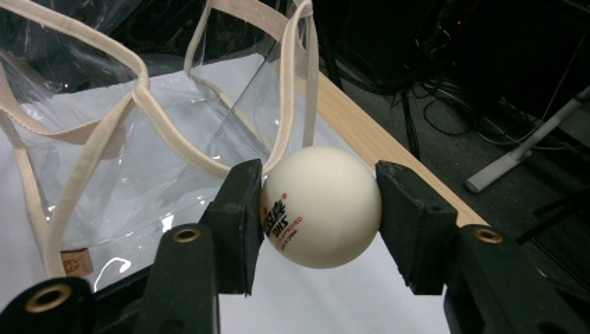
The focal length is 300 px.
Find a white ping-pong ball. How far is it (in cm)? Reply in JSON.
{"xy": [320, 196], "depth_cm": 7.7}
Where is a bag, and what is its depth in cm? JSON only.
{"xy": [135, 176], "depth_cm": 33.6}
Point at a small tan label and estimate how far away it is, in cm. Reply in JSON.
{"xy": [77, 260], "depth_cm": 23.4}
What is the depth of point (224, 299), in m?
0.271
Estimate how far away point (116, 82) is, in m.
0.411
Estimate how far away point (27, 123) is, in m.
0.192
